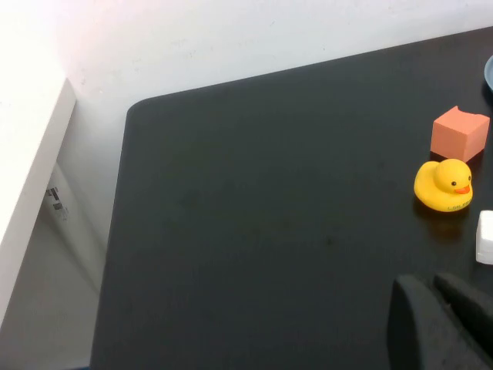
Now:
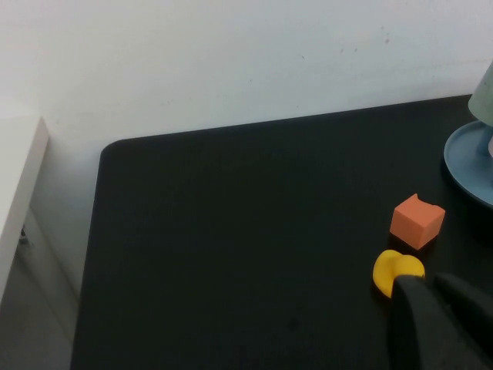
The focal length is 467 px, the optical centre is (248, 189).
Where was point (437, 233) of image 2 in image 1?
[484, 145]
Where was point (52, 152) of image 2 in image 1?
[79, 115]
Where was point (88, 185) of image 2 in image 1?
[118, 149]
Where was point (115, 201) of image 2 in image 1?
[142, 149]
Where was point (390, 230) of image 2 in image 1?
[431, 149]
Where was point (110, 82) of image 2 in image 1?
[131, 35]
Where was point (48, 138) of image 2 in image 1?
[75, 101]
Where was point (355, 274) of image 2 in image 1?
[395, 191]
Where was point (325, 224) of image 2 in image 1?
[359, 150]
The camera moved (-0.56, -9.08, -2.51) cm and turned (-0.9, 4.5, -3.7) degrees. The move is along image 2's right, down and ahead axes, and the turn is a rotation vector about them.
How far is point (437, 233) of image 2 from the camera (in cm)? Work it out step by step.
In image 1: (484, 145)
Lens distortion: small
Corrected for the turn = (484, 145) rotated by (0.9, -4.5, 3.7) degrees = (442, 153)
Disparity in y = 153 − 233 = -80 px
Pixels from centre = 153 − 189 = -36 px
Depth = (focal length × move down − pixels from centre × move ahead) / disparity = (467 × (-9.08) − (-36) × (-2.51)) / (-80) = (-4240.36 − 90.36) / (-80) = -4330.72 / (-80) = 54.1 cm
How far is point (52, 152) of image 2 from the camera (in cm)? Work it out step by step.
In image 1: (79, 115)
Lens distortion: small
Corrected for the turn = (79, 115) rotated by (0.9, -4.5, 3.7) degrees = (41, 93)
Disparity in y = 93 − 152 = -59 px
Pixels from centre = 93 − 189 = -96 px
Depth = (focal length × move down − pixels from centre × move ahead) / disparity = (467 × (-9.08) − (-96) × (-2.51)) / (-59) = (-4240.36 − 240.96) / (-59) = -4481.32 / (-59) = 76.0 cm
